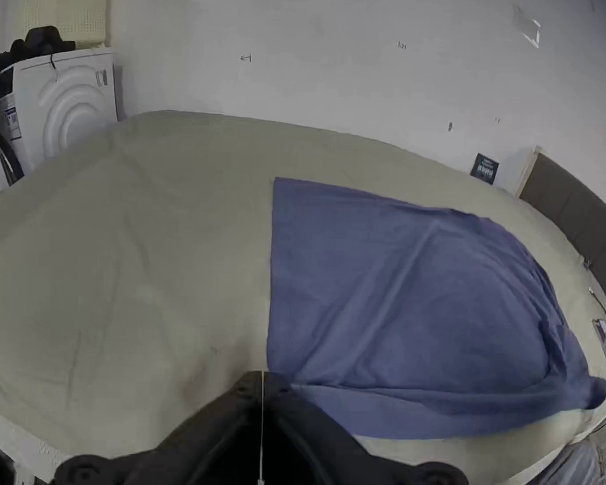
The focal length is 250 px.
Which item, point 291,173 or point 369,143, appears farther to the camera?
point 369,143

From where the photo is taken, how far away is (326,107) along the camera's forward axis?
103.1 cm

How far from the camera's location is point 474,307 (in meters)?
0.30

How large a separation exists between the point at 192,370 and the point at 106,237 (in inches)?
8.83

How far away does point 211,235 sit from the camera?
1.019 feet

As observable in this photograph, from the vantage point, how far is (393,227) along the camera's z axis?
410mm

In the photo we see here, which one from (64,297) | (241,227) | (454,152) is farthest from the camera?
(454,152)

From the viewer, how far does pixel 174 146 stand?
555 mm

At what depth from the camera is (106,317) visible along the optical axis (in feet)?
0.61

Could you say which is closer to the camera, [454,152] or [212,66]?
[212,66]

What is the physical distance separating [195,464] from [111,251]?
29.5cm

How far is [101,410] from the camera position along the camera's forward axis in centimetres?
12.3

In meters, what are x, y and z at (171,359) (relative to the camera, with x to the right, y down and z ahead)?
(-0.108, 0.097, 0.177)

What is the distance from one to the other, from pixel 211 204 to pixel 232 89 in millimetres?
883

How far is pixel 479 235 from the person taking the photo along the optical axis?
0.46 m

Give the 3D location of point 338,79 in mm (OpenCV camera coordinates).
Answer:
(173, -701, 958)

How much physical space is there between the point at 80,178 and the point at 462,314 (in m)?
0.71

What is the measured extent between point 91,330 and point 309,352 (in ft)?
0.69

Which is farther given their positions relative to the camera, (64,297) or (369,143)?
(369,143)

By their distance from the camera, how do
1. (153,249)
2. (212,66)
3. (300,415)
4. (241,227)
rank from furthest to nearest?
1. (212,66)
2. (241,227)
3. (153,249)
4. (300,415)

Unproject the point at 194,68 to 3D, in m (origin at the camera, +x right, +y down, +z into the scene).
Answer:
(-0.445, -0.794, 0.903)

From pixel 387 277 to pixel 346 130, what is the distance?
0.95 metres

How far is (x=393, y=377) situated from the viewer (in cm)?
21.2
